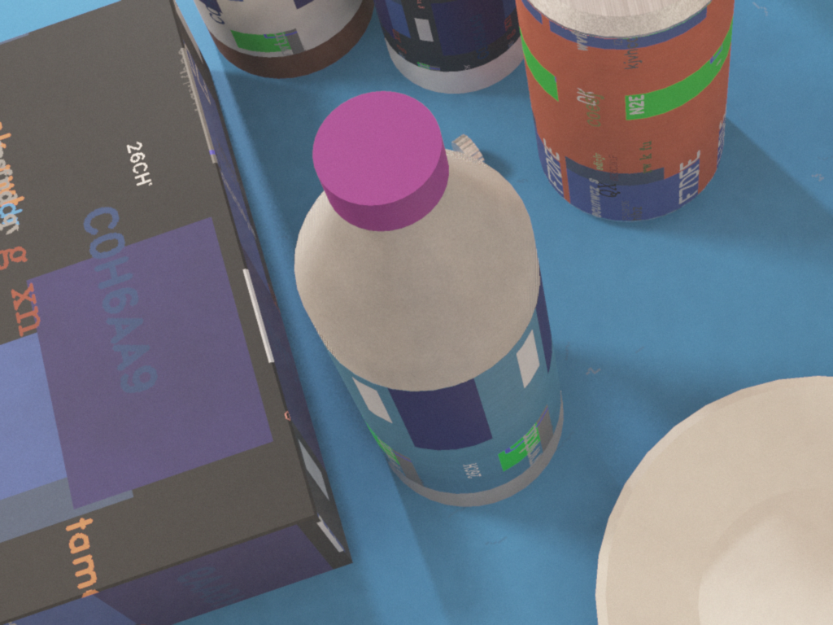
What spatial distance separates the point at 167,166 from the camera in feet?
1.620

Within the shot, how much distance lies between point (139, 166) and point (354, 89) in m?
0.103

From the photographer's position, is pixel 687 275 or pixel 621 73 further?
pixel 687 275

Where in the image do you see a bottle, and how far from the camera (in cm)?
(430, 303), 36.3 cm

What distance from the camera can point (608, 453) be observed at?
489 mm

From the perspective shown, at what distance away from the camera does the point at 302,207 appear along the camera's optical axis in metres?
0.545

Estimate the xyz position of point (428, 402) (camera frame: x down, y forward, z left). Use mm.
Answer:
(24, 399, -3)

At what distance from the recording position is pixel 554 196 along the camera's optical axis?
20.90 inches

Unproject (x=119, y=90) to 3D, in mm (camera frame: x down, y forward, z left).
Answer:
(-76, 509, 102)

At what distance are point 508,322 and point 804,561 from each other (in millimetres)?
148

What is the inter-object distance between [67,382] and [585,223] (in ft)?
0.616

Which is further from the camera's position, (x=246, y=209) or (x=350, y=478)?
(x=246, y=209)

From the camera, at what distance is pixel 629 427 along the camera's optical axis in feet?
1.614

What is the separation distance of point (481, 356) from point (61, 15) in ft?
0.984

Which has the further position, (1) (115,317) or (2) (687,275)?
(2) (687,275)

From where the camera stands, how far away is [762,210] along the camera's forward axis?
1.694 feet

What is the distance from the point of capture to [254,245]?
51.8cm

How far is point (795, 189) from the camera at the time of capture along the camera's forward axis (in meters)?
0.518
